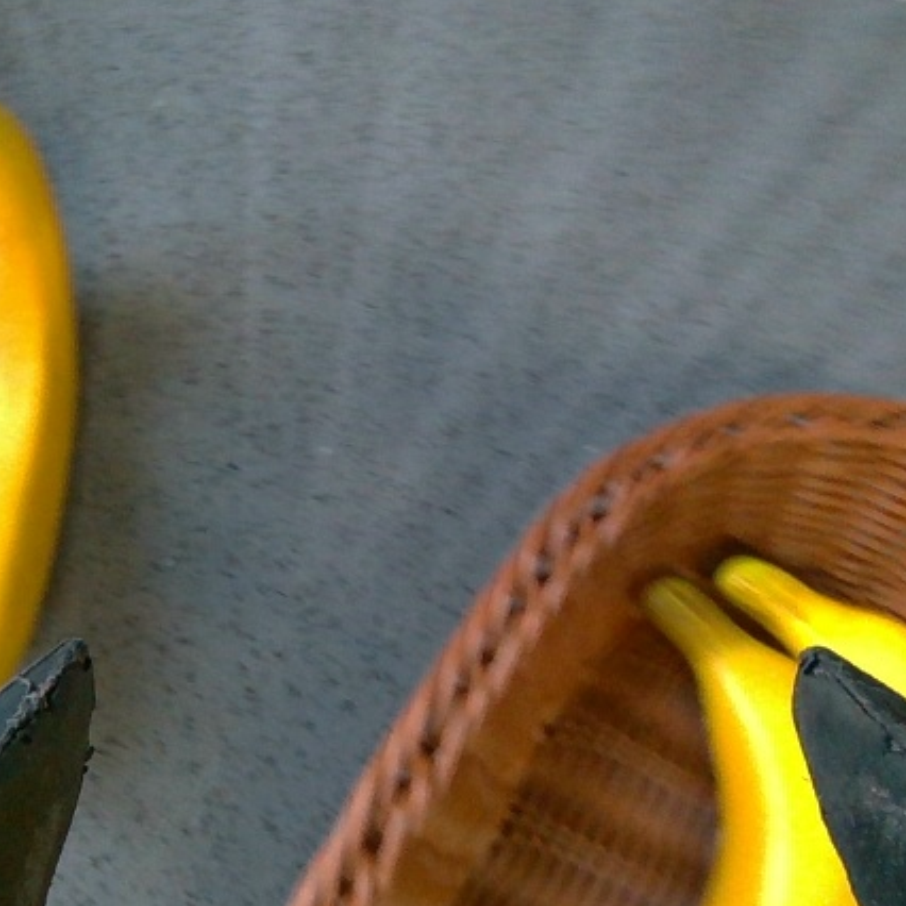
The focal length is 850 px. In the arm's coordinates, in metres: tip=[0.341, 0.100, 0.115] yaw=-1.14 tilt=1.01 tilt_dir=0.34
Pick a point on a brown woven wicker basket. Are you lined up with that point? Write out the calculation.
Brown woven wicker basket: at (524, 832)
Going straight down, the gripper lands at: (309, 816)
Error right in the picture ≈ 0.060 m
Error up in the picture ≈ -0.004 m
Picture right, in the arm's axes = (cos(yaw), sin(yaw)) = (cos(-1.14), sin(-1.14)) = (0.418, -0.909)
Picture up, in the arm's axes = (-sin(yaw), cos(yaw)) = (0.909, 0.418)
Move = error right × picture right + error up × picture up = 0.060 × (0.418, -0.909) + (-0.004) × (0.909, 0.418) = (0.021, -0.056) m
Goal = tip + move = (0.341, 0.100) + (0.021, -0.056) = (0.362, 0.044) m
Length of the move = √(0.021² + (-0.056)²) = 0.060 m
Lined up (within 0.02 m)? 0.060 ≥ 0.02, so no
